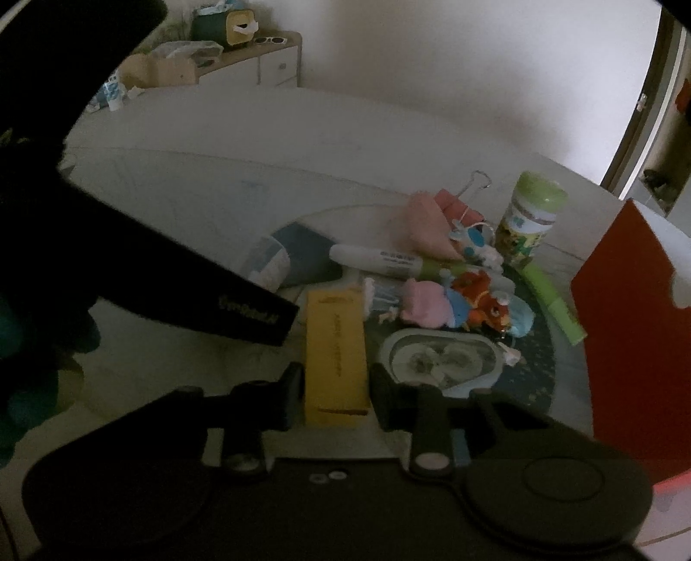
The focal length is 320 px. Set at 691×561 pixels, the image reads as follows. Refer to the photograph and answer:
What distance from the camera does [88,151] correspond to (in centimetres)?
37.6

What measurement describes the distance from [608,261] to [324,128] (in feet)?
1.252

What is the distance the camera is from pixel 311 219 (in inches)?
10.98

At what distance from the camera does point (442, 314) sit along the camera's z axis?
0.678ft

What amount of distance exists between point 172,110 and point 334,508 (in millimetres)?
635

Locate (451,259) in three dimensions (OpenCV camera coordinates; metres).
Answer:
(0.086, -0.027, 0.234)

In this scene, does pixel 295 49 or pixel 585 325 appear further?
pixel 295 49

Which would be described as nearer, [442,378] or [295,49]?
[442,378]

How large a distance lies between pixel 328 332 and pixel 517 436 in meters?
0.101

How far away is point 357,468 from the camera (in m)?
0.055

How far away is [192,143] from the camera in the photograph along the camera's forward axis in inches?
14.50

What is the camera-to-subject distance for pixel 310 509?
0.044 meters

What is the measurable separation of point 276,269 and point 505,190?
30.6cm

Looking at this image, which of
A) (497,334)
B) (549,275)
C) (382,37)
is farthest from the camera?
(382,37)

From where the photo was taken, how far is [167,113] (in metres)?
0.451

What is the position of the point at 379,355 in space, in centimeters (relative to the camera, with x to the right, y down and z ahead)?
(2.5, 3.8, 19.5)

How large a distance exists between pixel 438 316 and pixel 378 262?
0.207ft

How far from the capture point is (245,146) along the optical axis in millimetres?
363

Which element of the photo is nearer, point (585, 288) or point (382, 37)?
point (585, 288)

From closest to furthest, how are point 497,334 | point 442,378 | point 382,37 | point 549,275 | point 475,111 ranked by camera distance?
point 442,378, point 497,334, point 549,275, point 382,37, point 475,111

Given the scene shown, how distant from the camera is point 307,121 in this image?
421mm

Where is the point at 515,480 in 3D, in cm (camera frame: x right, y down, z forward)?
(3.3, 3.4, 4.5)
